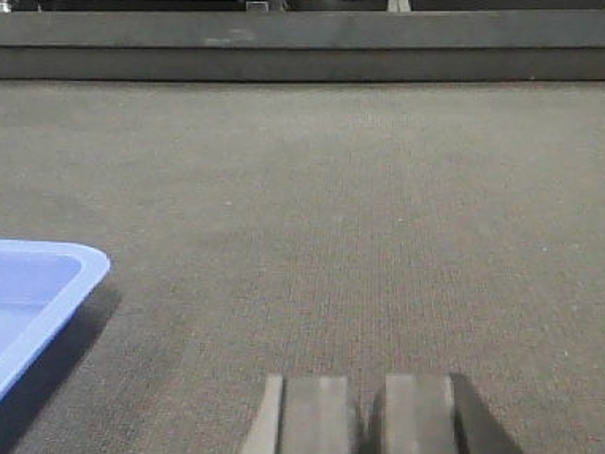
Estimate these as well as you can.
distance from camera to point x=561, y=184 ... 60.6 cm.
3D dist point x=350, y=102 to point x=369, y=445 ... 79.3 cm.
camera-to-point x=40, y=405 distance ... 36.9 cm.
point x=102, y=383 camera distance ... 38.1 cm.
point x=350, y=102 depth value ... 87.1 cm.
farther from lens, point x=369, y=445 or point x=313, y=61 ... Point x=313, y=61.
